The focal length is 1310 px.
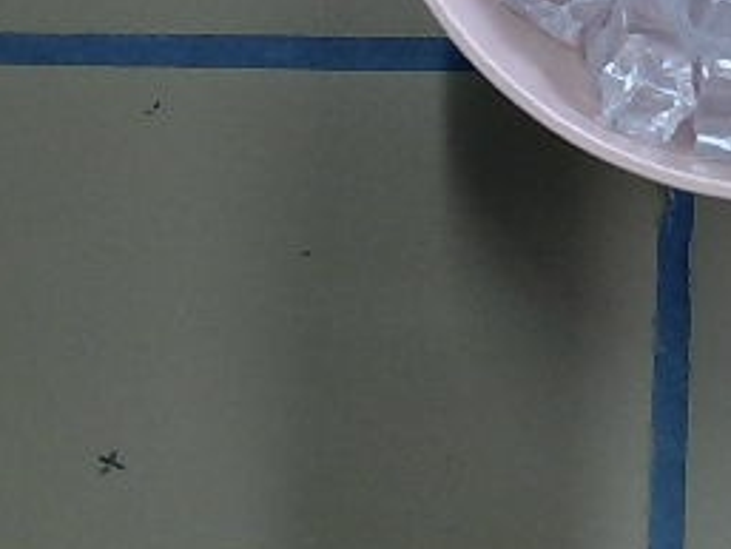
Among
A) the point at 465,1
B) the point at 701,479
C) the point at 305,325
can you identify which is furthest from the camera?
the point at 305,325

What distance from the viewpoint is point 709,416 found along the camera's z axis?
0.374 m

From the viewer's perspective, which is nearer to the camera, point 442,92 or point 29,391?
point 442,92

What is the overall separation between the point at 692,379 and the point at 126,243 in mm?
177

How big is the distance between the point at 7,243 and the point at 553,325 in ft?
0.562

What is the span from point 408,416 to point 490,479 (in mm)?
31

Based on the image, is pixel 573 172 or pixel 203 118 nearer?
pixel 573 172

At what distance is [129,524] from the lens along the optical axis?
0.418 meters

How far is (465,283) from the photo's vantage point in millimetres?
393

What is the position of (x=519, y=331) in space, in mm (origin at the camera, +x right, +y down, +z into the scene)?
(45, 17, 389)

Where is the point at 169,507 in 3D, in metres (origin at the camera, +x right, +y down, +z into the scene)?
(-0.057, 0.069, 0.415)

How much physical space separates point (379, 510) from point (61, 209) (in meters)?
0.135

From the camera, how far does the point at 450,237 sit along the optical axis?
1.294ft

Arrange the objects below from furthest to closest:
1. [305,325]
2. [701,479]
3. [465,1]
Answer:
[305,325]
[701,479]
[465,1]

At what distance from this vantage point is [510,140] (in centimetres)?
39.0

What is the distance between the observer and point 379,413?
399mm

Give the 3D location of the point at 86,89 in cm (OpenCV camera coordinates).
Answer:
(-8.5, -5.8, 42.4)

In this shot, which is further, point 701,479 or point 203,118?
point 203,118

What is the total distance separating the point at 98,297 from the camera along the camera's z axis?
42.2 centimetres

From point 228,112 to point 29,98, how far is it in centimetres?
6.4

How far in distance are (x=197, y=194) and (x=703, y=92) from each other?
0.166 m

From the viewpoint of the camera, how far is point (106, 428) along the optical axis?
0.421 metres

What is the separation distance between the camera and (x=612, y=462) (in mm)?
381
